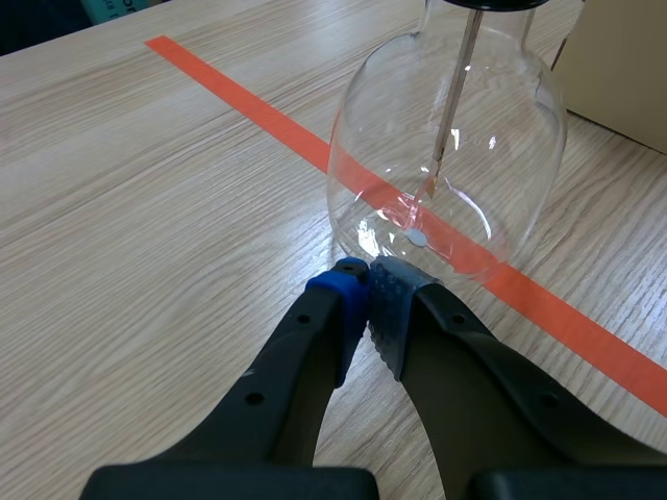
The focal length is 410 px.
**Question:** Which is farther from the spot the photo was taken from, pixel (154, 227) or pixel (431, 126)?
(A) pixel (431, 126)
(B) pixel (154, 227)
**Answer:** B

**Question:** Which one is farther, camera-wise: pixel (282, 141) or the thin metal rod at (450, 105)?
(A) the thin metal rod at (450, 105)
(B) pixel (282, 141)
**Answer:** B

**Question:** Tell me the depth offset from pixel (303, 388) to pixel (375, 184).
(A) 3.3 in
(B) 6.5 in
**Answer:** A

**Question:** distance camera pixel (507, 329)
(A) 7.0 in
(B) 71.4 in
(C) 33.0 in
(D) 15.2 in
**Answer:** A

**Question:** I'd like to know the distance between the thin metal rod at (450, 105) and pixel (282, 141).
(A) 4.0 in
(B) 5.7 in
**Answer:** B

